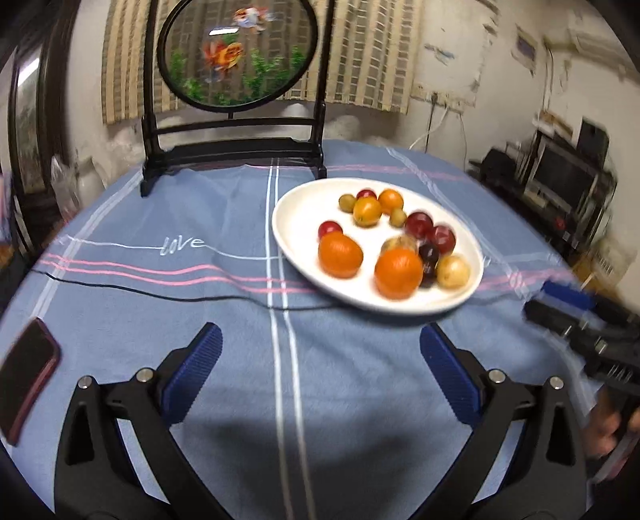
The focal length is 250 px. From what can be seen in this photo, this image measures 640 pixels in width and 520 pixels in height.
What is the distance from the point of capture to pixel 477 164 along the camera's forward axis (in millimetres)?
1071

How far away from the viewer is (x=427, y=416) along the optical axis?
0.466 ft

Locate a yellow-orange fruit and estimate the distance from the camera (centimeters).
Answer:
[367,211], 30.3 centimeters

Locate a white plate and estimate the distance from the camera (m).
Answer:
(300, 212), 0.310 m

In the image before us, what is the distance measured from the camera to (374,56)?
2.362 ft

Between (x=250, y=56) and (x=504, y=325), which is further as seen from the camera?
(x=250, y=56)

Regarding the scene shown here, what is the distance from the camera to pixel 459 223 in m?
0.309

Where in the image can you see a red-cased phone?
(26,376)

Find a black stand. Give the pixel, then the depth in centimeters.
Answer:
(236, 152), 43.4 centimeters

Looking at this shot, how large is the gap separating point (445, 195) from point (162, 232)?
19.28 inches

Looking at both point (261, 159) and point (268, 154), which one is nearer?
point (268, 154)

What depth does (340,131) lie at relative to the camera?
105.9 centimetres

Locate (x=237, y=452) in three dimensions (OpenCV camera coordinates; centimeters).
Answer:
(-5.3, 12.7, 11.2)

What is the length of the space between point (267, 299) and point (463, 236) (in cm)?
26.3

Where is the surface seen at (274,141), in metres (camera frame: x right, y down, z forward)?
(-0.089, -0.221, 0.441)

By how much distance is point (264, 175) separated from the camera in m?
0.437

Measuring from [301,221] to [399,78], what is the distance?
36.97 inches

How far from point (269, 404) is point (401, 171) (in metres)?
0.493

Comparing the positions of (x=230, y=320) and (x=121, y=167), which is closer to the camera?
(x=230, y=320)

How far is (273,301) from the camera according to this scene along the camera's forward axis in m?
0.216

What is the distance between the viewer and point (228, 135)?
0.980 meters
